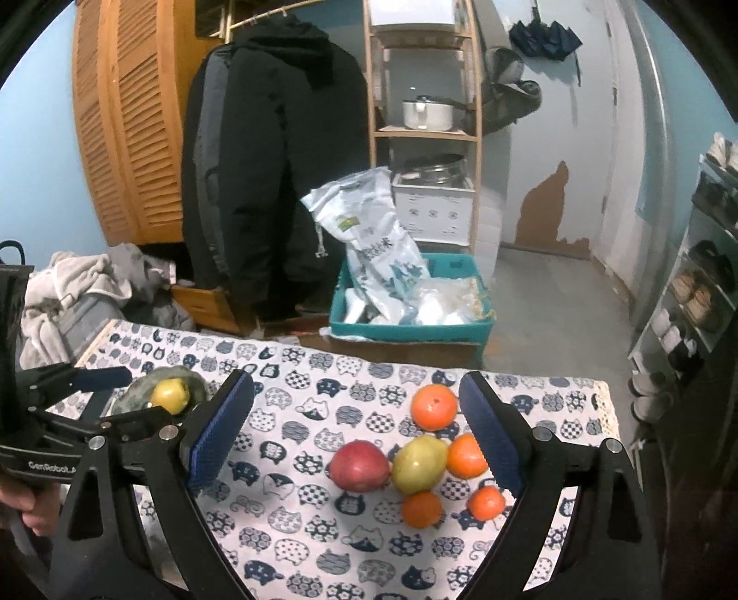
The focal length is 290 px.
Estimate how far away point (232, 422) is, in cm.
9.0
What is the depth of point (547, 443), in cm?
6.3
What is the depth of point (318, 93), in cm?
60.8
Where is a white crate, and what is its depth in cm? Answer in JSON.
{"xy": [434, 213], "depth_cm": 73.2}
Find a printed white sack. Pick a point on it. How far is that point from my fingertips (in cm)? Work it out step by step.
Where the fingertips would meet: at (359, 377), depth ≈ 12.9 cm
Printed white sack: at (354, 207), depth ≈ 61.1 cm
Forward = object depth - fingertip depth = 61.1 - 12.9 = 48.2 cm
Right of the fingertips ≈ -0.5 cm
Down from the fingertips ≈ -23.9 cm
Straight-line distance = √(forward² + right² + down²) = √(48.2² + (-0.5)² + (-23.9)²) = 53.8 cm
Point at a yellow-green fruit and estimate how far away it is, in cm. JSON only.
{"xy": [419, 465], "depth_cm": 28.8}
